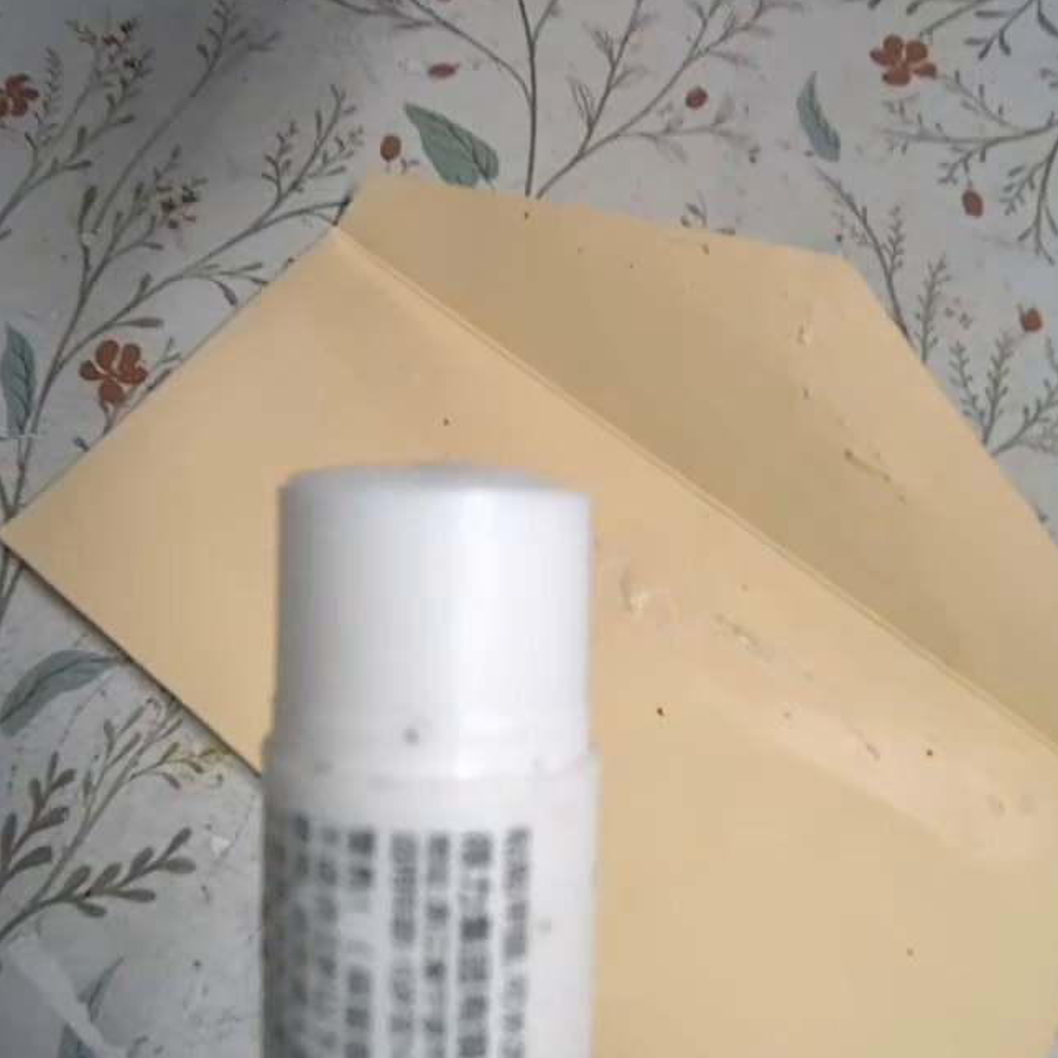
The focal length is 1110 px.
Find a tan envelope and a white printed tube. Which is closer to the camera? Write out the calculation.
Tan envelope: at (886, 726), depth ≈ 23.1 cm
White printed tube: at (425, 754), depth ≈ 7.2 cm
Comparison: 7.2 < 23.1
Closer: white printed tube
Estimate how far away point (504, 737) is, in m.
0.072
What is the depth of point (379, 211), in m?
0.280
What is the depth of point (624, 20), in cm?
32.1
